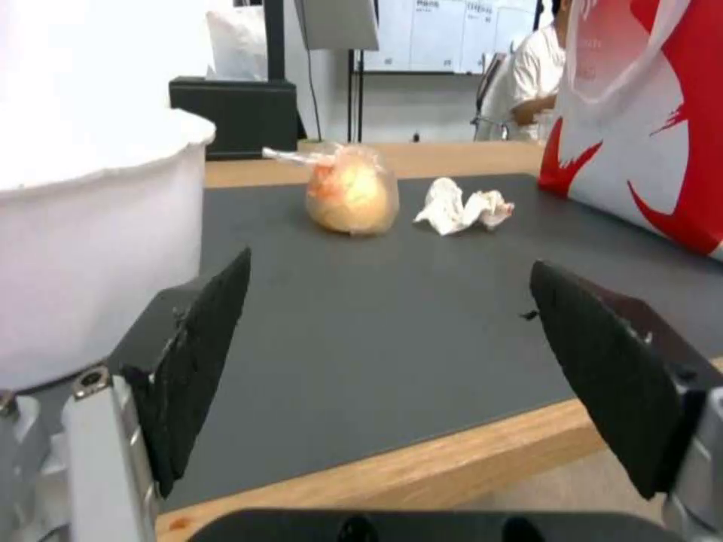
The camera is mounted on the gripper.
From the camera, how far is point <365, 36>, in centimetres? No need to be exact. Say it as you would aloud.
one hundred sixty-nine centimetres
The bowl at <90, 226> or point <384, 129>: which one is farther away from the camera?
point <384, 129>
Next: point <489, 209> or point <172, 396>, which is closer to the camera?
point <172, 396>
